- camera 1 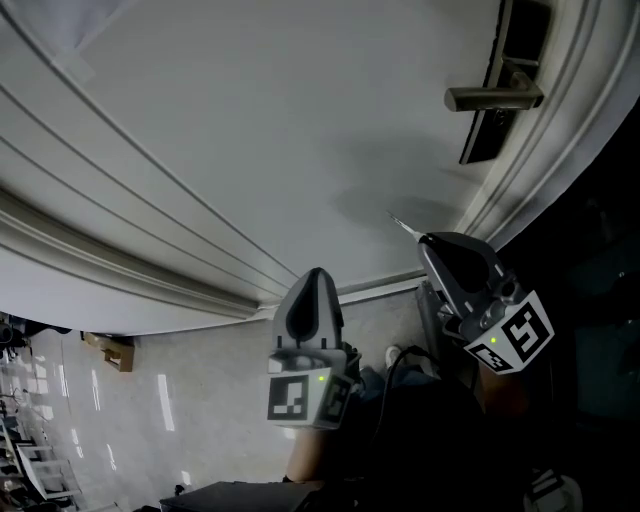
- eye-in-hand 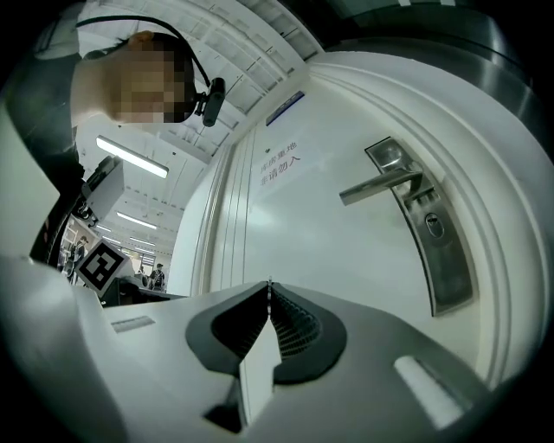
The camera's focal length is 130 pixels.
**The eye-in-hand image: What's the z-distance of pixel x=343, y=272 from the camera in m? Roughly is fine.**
0.21 m

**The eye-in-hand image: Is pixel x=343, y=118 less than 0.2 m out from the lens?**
No

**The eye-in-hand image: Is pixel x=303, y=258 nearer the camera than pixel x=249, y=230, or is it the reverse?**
Pixel x=303, y=258

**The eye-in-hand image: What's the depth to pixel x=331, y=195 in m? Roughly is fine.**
0.27 m

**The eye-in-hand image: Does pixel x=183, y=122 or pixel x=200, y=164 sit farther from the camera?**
Pixel x=200, y=164

